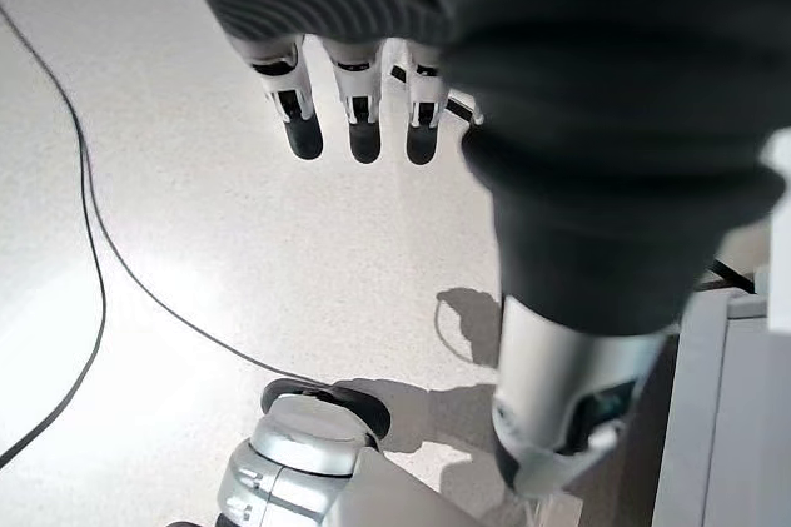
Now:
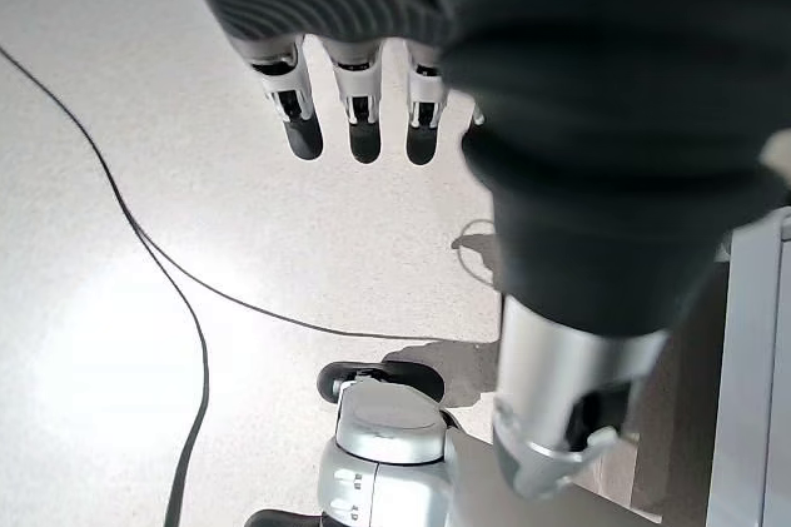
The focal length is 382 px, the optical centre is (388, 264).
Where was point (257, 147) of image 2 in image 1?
[246, 158]
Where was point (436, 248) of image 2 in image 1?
[404, 279]
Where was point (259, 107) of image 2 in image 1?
[255, 122]
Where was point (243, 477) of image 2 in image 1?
[163, 487]
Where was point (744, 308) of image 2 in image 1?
[692, 382]
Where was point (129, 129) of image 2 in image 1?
[124, 122]
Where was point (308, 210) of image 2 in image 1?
[284, 225]
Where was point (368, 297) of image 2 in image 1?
[329, 318]
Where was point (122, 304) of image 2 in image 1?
[76, 288]
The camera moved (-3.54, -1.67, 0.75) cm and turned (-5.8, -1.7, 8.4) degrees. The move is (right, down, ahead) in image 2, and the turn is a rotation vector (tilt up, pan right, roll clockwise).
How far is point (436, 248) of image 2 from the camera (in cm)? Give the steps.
In image 1: (404, 279)
Lens distortion: small
With the camera's turn undone = (404, 279) rotated by (5.8, 1.7, -8.4) degrees = (415, 237)
Shift in x = 415 − 436 = -21 px
Pixels from centre = 415 − 388 = 27 px
Depth = (focal length × move right − pixels from centre × move ahead) ÷ shift = (382 × (-3.54) − 27 × 0.75) ÷ (-21) = (-1352.28 − 20.25) ÷ (-21) = -1372.53 ÷ (-21) = 65.4 cm
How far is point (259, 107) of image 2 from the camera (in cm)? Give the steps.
In image 1: (255, 122)
Lens distortion: small
With the camera's turn undone = (255, 122) rotated by (5.8, 1.7, -8.4) degrees = (240, 99)
Shift in x = 240 − 259 = -19 px
Pixels from centre = 240 − 388 = -148 px
Depth = (focal length × move right − pixels from centre × move ahead) ÷ shift = (382 × (-3.54) − (-148) × 0.75) ÷ (-19) = (-1352.28 − (-111)) ÷ (-19) = -1241.28 ÷ (-19) = 65.3 cm
